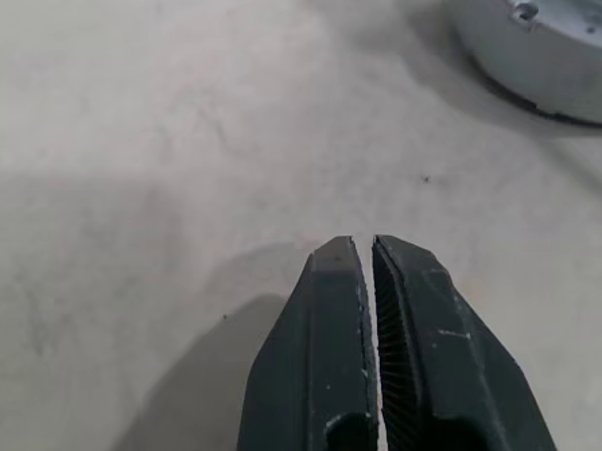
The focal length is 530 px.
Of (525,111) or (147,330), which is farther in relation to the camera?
(525,111)

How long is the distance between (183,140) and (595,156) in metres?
0.118

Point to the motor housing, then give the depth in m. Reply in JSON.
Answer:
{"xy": [595, 11], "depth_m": 0.143}

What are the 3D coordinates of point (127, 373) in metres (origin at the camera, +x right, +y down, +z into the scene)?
(-0.035, 0.030, 0.109)

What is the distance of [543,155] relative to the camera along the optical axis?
149 mm

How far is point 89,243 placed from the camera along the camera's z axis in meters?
0.126

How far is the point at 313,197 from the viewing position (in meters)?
0.137

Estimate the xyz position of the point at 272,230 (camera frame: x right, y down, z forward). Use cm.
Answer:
(-0.7, 0.1, 13.0)

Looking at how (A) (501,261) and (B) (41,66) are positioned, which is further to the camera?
(B) (41,66)

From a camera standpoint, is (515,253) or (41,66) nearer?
(515,253)

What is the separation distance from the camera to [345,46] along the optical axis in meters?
0.177

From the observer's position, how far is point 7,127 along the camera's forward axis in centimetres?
14.6

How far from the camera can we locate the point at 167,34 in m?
0.176

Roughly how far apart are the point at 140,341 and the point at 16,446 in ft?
0.094

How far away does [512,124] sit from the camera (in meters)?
0.157

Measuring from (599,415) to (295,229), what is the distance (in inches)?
3.00

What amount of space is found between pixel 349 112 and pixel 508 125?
1.89 inches

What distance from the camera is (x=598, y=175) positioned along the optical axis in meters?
0.146
